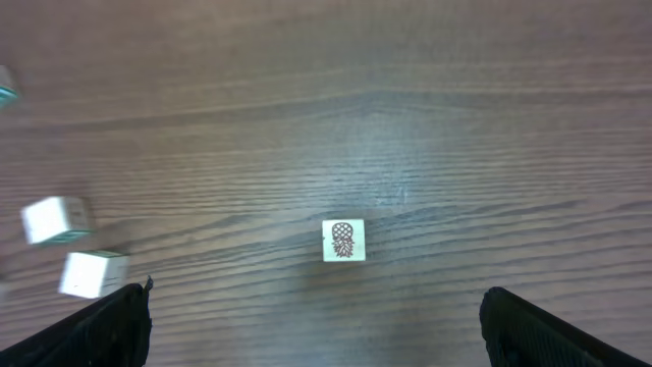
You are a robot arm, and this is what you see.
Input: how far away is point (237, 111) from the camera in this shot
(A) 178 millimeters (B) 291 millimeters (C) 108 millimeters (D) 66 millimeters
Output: B
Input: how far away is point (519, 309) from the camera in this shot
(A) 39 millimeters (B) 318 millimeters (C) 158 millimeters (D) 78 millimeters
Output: D
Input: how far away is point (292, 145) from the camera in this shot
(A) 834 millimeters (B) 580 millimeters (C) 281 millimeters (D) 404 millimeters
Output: C
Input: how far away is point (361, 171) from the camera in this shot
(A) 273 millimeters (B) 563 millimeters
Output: A
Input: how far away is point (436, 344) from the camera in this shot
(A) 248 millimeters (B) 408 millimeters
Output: A
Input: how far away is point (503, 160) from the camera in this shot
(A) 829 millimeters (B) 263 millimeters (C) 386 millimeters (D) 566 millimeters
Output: B
